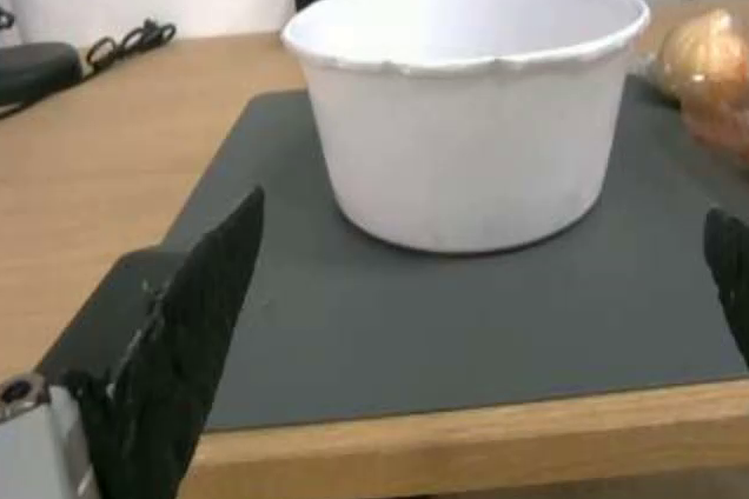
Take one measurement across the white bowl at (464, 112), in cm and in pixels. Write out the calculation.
True span ≈ 17.9 cm
Edges: (314, 122), (621, 103)
Span in pixels = √((621 − 314)² + (122 − 103)²) = 308 px
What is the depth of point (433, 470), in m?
0.242
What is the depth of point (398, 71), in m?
0.279
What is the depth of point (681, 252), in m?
0.325
